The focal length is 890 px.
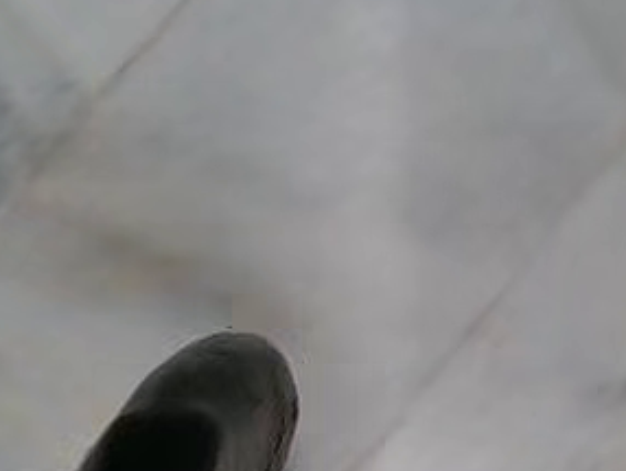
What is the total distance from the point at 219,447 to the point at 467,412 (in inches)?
22.79

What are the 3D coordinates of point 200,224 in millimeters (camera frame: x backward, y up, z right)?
(-646, 6, -80)

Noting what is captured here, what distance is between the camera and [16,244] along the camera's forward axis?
2.126 feet

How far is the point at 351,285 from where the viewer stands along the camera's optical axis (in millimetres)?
637

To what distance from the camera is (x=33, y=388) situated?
24.96 inches

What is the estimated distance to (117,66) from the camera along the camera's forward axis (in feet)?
2.17

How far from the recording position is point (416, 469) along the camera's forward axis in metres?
0.62

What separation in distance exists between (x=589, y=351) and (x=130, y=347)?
33.1cm

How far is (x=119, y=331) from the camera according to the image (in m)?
0.64

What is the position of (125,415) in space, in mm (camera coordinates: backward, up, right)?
(-76, -15, -16)

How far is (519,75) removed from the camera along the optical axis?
653 mm

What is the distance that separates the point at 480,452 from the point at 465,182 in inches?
7.69

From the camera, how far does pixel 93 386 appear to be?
0.63m

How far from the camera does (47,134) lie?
65.8 centimetres

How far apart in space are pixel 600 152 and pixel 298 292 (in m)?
0.24

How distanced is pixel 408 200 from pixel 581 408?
0.643 ft

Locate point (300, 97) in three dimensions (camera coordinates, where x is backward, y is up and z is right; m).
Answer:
(-0.656, 0.098, -0.008)

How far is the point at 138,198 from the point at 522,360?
299 mm
